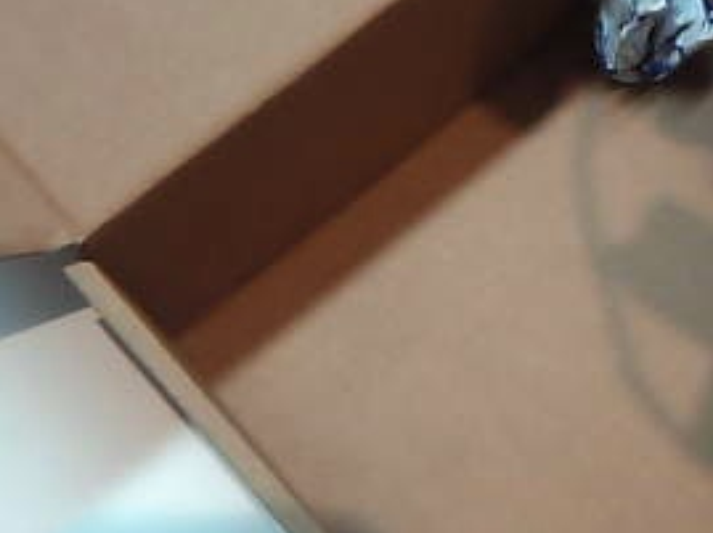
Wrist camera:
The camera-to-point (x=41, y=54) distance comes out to 282 mm.
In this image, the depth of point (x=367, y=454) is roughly 304 mm.
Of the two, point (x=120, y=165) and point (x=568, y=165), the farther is point (x=568, y=165).
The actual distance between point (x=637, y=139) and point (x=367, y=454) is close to 114 mm.
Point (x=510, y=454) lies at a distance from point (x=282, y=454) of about 58 mm.
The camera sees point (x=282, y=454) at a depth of 307 mm.
